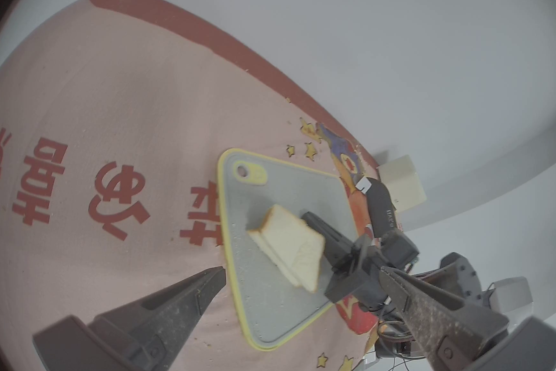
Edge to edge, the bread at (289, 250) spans 2.0 inches.
